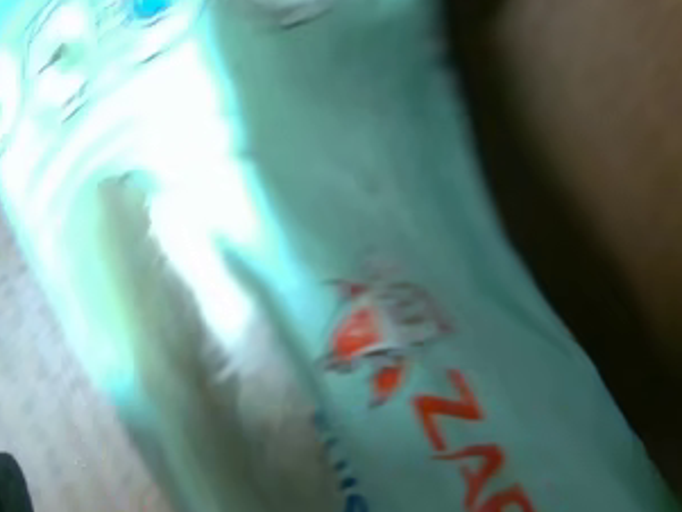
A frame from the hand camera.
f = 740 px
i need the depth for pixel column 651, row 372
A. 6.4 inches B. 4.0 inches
B
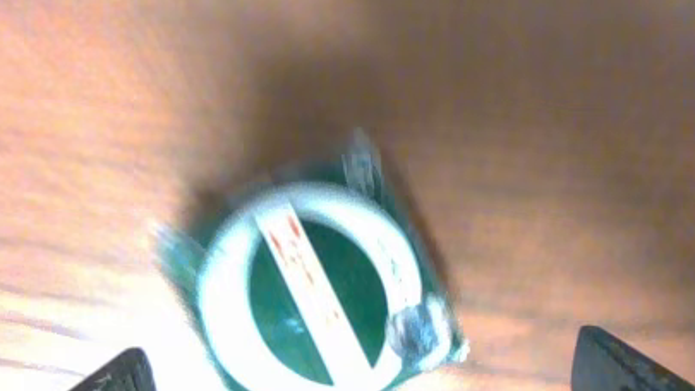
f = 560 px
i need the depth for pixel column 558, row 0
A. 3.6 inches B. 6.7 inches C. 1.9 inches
B
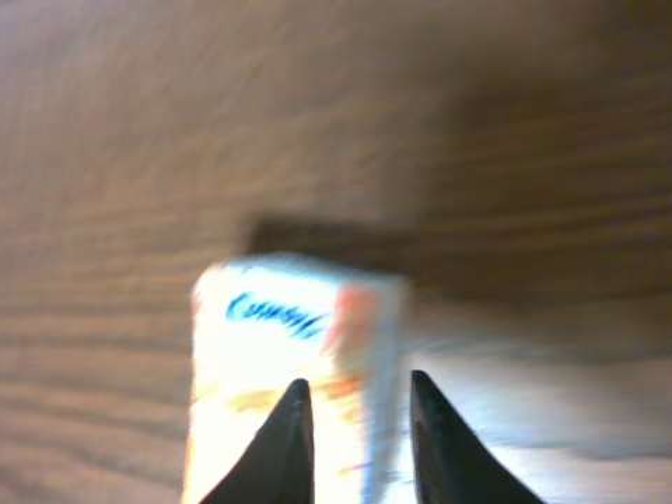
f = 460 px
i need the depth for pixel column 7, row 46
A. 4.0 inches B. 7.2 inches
B
